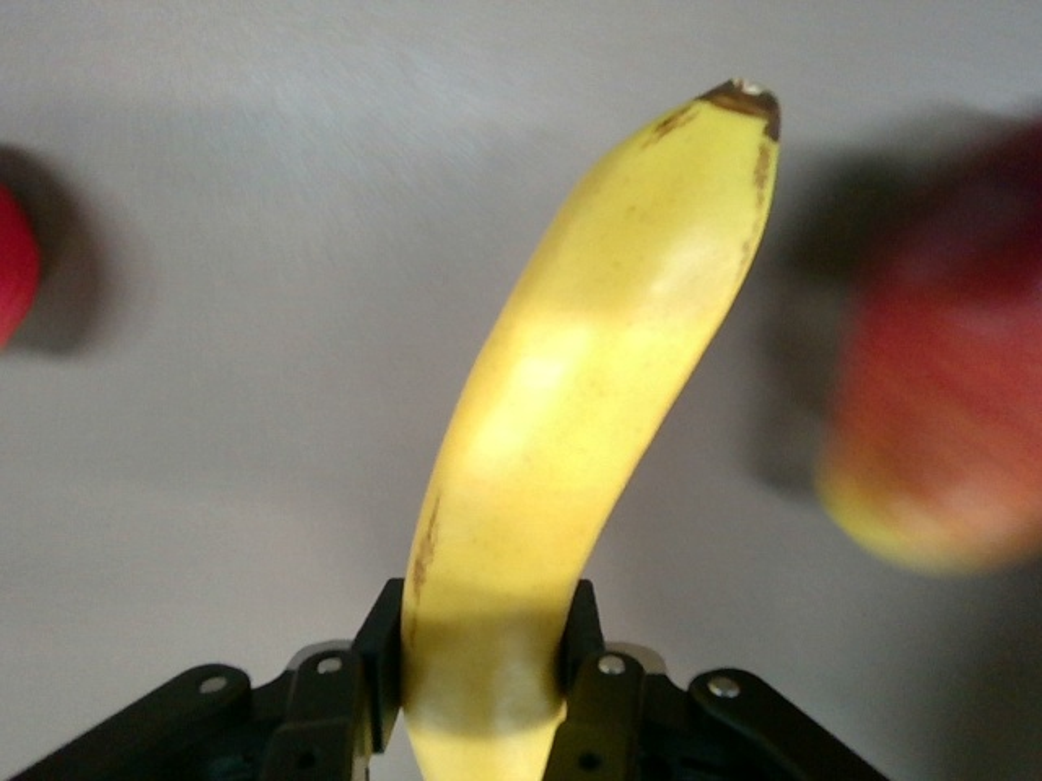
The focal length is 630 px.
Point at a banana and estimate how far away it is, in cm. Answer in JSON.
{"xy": [621, 300], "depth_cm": 10.7}
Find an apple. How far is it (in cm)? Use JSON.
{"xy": [932, 456], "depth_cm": 15.3}
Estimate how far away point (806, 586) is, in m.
0.226
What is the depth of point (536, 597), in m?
0.123
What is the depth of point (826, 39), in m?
0.170
